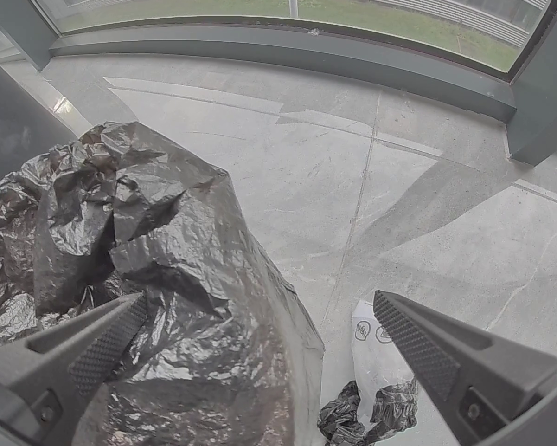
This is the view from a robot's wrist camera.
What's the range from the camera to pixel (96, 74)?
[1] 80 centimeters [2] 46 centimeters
2
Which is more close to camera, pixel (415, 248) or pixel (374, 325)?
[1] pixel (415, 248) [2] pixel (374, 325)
2
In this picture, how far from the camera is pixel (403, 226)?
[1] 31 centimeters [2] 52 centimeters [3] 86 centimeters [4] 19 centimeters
1
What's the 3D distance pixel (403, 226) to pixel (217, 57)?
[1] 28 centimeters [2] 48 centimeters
2
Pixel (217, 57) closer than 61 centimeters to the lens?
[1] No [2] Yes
2
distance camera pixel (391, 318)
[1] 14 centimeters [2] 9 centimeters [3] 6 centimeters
2
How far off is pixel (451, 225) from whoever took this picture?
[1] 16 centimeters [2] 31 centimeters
2
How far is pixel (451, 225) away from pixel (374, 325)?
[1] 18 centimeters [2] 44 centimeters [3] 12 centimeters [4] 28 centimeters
1
